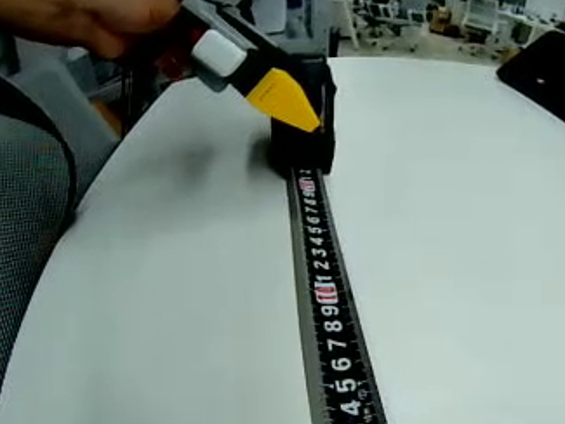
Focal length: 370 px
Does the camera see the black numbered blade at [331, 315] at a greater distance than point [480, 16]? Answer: no
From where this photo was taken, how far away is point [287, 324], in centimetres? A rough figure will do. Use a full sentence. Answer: Point [287, 324] has a depth from the camera of 17 centimetres.
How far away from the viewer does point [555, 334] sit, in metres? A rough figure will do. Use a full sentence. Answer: The distance from the camera to point [555, 334] is 0.14 metres.
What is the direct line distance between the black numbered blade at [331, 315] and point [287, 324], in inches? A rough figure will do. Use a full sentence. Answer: Between the black numbered blade at [331, 315] and point [287, 324], the distance is 1 inch.
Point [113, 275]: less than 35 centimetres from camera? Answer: yes
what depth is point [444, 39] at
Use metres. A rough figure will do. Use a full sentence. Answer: Relative to the camera, point [444, 39] sits at a depth of 3.75 metres.
